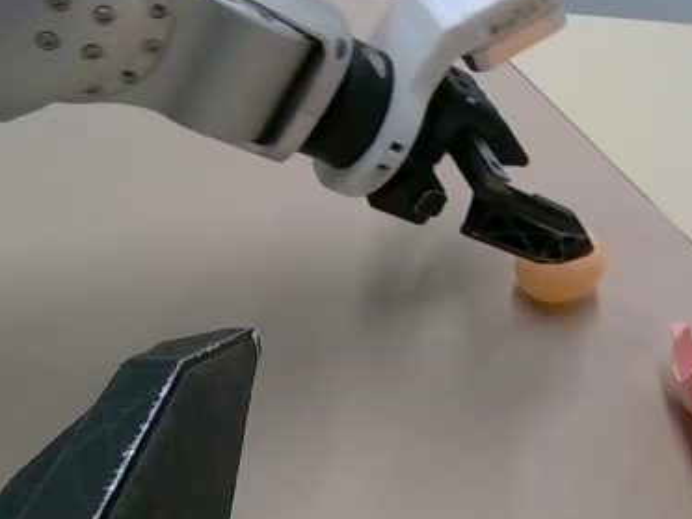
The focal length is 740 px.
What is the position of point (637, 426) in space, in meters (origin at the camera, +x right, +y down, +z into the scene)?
(0.125, 0.072, 0.302)

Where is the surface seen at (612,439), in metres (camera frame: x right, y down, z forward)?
(0.112, 0.075, 0.294)

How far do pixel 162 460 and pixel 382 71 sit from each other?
237 millimetres

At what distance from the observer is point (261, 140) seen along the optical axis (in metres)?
0.278

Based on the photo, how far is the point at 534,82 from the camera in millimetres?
598

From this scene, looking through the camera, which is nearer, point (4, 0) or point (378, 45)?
point (4, 0)

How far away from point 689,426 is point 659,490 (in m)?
0.044

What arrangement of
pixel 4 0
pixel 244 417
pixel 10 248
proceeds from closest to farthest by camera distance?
pixel 244 417, pixel 4 0, pixel 10 248

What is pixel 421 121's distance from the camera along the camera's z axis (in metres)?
0.300

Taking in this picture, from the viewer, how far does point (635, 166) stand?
505 mm

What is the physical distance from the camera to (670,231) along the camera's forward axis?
0.440 metres

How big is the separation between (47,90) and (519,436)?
208mm

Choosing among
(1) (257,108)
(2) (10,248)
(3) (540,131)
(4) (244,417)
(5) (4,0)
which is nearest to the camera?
(4) (244,417)

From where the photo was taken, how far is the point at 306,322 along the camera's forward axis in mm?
328

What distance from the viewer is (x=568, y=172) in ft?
1.580

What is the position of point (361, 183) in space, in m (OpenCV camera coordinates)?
(0.007, -0.030, 0.297)

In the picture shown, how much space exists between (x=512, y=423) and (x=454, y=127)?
0.407 ft

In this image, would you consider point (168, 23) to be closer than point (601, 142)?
Yes

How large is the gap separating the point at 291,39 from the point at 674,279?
0.261 meters

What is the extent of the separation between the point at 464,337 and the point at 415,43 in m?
0.132

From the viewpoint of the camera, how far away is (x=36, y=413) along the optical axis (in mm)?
271

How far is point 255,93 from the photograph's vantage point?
0.262 meters
